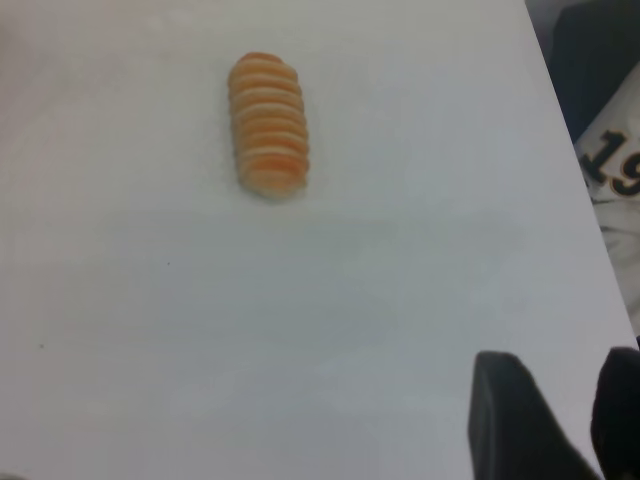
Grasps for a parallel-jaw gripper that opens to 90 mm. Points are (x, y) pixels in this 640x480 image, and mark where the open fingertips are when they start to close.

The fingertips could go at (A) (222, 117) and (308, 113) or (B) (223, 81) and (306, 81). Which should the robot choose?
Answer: A

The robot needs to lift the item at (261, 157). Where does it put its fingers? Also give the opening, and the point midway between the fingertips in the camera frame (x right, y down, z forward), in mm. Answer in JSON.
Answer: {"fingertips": [[219, 132], [316, 129]], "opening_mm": 84, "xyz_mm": [-40, -99, 528]}

